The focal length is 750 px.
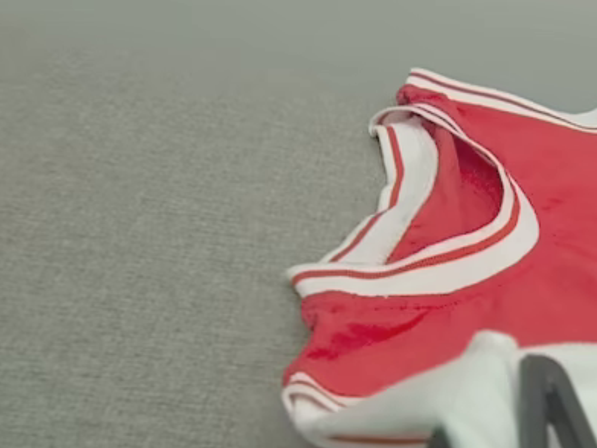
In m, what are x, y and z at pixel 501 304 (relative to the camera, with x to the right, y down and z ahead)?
(0.065, 0.026, 0.240)

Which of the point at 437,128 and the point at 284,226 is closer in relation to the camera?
the point at 284,226

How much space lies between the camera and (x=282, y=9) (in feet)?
2.410

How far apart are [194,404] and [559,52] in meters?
0.580

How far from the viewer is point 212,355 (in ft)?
0.768

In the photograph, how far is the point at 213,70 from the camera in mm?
426

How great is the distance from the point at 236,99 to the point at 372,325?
7.60 inches

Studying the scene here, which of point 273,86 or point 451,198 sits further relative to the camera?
point 273,86

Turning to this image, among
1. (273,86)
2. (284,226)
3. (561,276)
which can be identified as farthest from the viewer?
(273,86)

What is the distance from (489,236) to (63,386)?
0.146m

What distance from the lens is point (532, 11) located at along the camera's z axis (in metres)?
0.676

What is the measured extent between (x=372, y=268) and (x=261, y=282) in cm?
3.7

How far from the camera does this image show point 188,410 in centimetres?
21.6

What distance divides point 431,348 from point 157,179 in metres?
0.141

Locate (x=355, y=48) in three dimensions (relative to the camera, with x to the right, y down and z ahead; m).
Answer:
(0.055, -0.162, 0.736)

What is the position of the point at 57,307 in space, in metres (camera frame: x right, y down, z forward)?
(-0.070, 0.026, 0.251)

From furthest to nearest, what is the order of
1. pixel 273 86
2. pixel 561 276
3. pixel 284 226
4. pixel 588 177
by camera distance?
pixel 273 86
pixel 588 177
pixel 284 226
pixel 561 276

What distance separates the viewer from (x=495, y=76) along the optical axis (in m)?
0.712

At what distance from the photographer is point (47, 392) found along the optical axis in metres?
0.223

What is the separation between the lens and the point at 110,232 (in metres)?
0.284

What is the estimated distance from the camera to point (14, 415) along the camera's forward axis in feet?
0.711

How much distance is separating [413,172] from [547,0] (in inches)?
16.68
